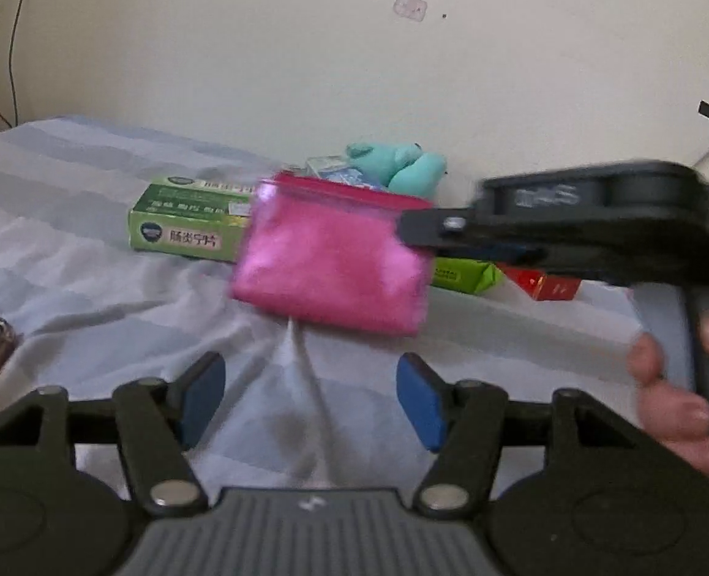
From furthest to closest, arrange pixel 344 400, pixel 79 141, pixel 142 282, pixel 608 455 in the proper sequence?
pixel 79 141
pixel 142 282
pixel 344 400
pixel 608 455

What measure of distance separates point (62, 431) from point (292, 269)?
0.489ft

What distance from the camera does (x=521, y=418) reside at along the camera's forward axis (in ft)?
0.309

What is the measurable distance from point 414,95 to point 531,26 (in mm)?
168

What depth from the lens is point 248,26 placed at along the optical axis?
0.451 metres

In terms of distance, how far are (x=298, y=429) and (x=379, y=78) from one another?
0.420 metres

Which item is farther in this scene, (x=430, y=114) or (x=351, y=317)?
(x=430, y=114)

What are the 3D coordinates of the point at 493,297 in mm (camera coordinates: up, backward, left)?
(-8, -345, -108)

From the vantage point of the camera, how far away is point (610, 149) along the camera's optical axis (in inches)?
19.56

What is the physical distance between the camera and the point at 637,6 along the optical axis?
0.406 meters

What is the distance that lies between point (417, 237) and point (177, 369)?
119 millimetres

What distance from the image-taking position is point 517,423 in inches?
3.71

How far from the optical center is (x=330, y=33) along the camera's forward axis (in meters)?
0.456

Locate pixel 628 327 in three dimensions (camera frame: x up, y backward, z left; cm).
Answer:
(-4.0, -36.7, -25.3)

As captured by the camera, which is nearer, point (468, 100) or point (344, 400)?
point (344, 400)

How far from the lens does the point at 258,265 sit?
0.213 m

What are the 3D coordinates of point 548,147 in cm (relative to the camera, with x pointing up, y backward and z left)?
(16.6, -50.4, -23.9)

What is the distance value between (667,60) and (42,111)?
84.8 centimetres

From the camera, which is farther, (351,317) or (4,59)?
(4,59)

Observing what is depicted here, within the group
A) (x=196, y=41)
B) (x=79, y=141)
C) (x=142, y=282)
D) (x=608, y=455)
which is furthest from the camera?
(x=196, y=41)

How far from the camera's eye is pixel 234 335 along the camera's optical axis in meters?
0.221

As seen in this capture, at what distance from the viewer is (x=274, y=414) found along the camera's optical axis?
185 millimetres

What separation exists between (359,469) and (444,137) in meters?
0.427
